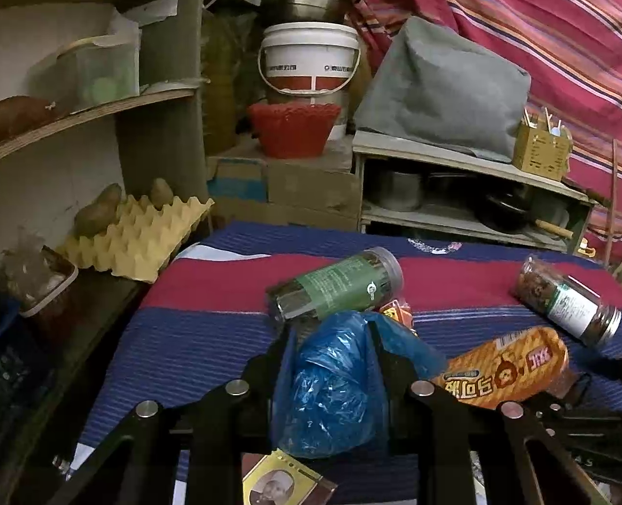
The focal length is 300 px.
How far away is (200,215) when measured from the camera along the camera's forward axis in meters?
0.606

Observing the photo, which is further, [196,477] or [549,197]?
[549,197]

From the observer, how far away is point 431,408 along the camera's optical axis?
0.208ft

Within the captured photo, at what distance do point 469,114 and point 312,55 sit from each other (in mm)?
453

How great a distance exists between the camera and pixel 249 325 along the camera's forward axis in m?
0.273

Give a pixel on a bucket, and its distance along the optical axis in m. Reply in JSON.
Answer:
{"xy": [309, 62], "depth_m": 0.712}

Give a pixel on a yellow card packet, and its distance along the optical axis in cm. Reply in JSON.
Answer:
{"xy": [280, 503], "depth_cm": 12.6}

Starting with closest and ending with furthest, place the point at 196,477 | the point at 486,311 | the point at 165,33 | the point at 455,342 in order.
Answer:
1. the point at 196,477
2. the point at 455,342
3. the point at 486,311
4. the point at 165,33

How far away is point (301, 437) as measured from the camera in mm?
104

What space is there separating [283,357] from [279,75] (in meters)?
0.861

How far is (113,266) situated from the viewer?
0.457 m

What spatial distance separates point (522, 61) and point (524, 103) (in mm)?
371

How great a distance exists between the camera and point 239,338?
0.260 meters

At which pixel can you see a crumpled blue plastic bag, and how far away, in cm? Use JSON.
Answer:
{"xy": [329, 386], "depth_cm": 10.8}

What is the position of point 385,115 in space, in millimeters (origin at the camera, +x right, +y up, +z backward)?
(215, 409, -805)

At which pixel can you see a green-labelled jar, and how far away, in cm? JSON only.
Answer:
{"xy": [338, 285], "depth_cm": 25.2}

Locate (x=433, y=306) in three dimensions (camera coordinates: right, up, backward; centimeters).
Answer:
(12.9, -5.7, -29.6)

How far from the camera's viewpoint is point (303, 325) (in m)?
0.218

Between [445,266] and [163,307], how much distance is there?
32.9 cm

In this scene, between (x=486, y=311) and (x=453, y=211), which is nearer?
(x=486, y=311)

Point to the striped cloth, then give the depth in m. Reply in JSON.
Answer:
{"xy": [212, 328], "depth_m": 0.268}

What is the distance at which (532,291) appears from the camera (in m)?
0.274

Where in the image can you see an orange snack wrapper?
[508, 372]
